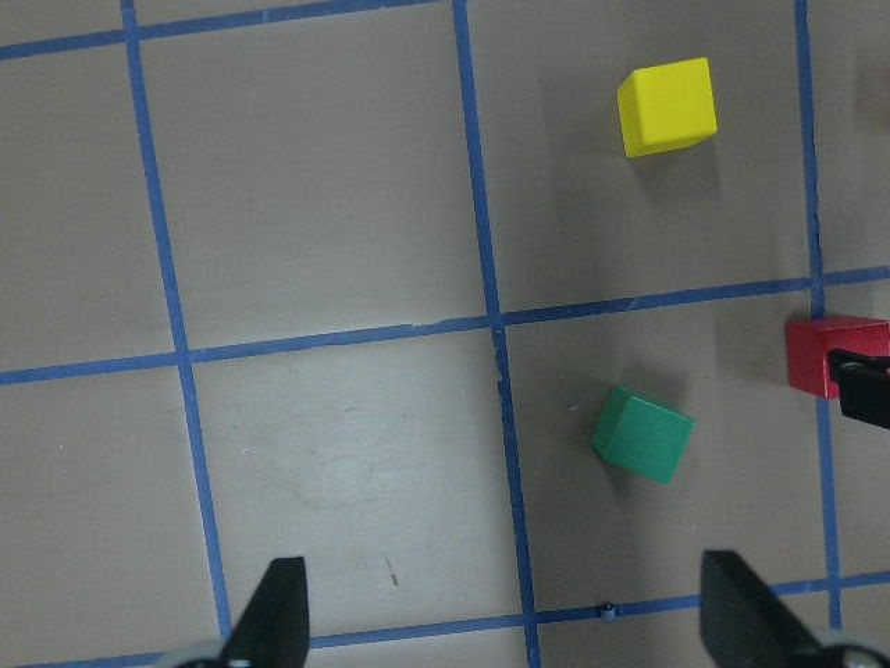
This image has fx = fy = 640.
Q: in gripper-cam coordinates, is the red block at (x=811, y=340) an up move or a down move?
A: up
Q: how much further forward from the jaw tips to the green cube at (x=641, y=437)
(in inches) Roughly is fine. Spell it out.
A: eleven inches
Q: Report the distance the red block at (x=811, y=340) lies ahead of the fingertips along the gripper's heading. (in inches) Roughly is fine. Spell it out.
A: twelve inches
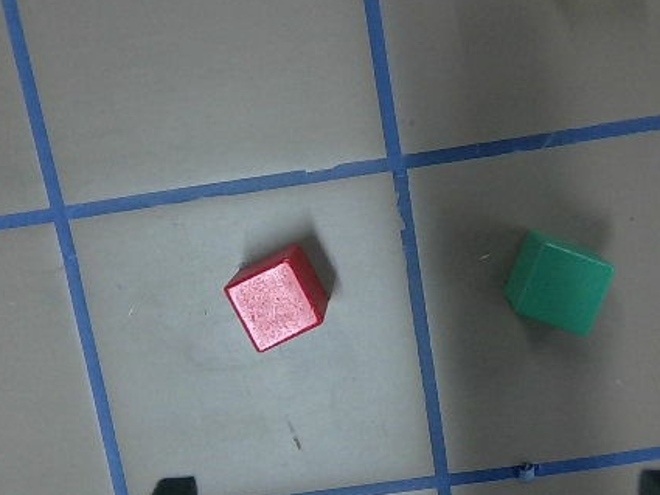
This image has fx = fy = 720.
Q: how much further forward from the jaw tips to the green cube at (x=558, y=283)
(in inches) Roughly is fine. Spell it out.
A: twelve inches
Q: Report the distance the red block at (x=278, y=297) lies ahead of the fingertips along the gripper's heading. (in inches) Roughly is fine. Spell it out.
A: twelve inches
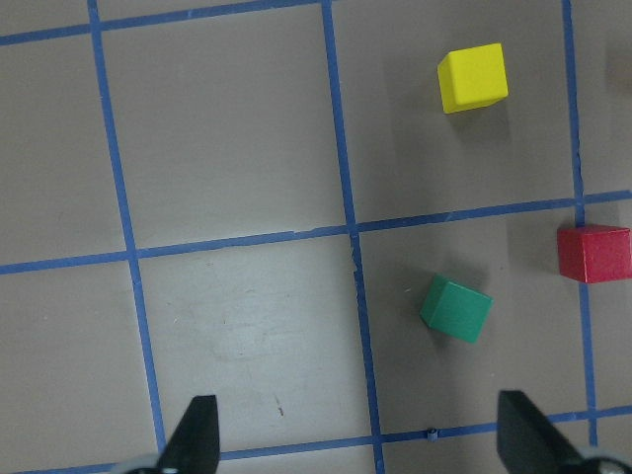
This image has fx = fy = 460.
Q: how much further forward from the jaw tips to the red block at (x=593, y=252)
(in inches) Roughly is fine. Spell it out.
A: eleven inches
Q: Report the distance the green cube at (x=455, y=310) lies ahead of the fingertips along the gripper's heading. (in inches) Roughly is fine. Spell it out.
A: eleven inches
